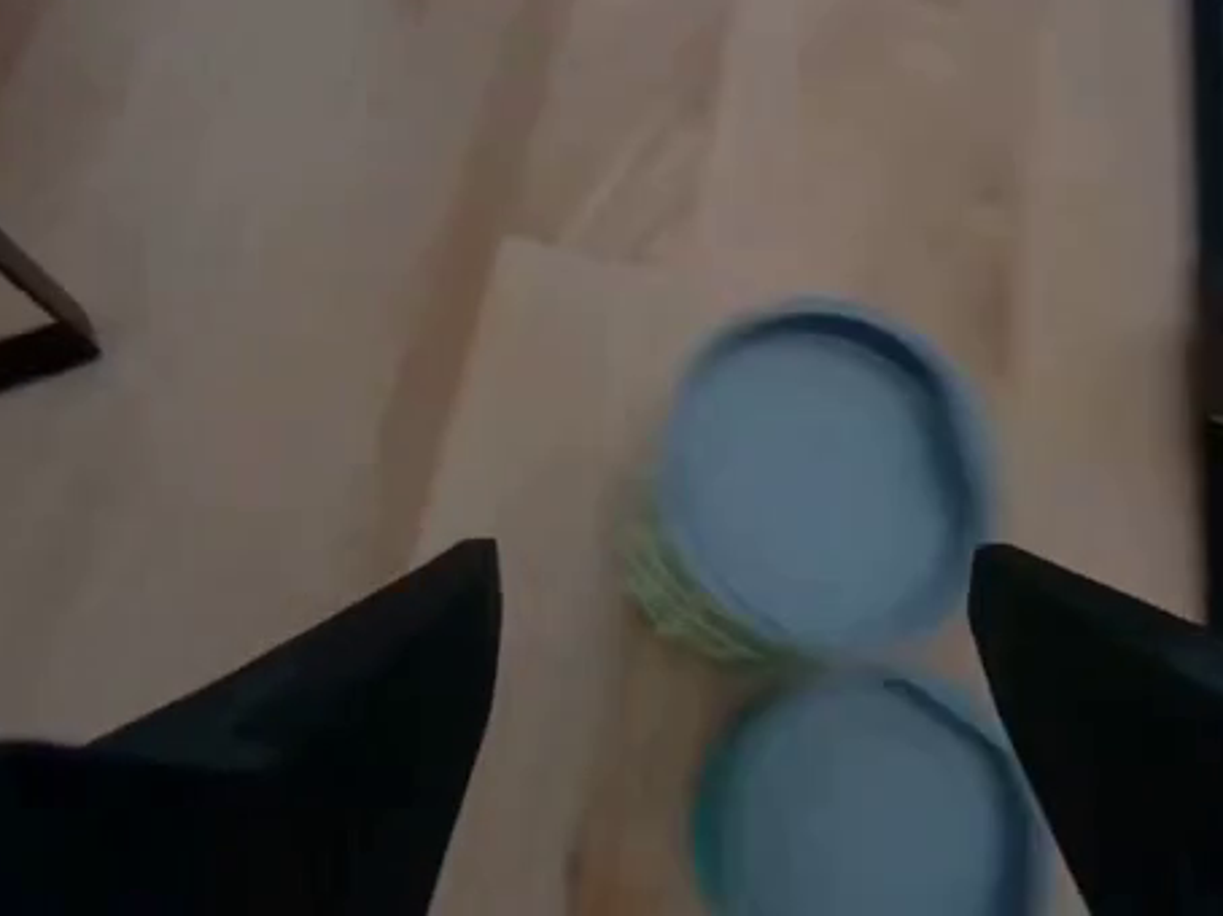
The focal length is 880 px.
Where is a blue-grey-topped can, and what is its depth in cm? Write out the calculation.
Location: (809, 537)
Edges: (766, 658), (879, 318)
Apparent size = √((879 − 766)² + (658 − 318)²) = 358 px
Actual size ≈ 6.3 cm
Distance from the camera = focal length × actual size ÷ apparent size = 880 × 6.3 ÷ 358 = 15.5 cm
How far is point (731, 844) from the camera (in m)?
0.153
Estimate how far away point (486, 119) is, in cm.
21.2
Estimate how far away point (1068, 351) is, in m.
0.235
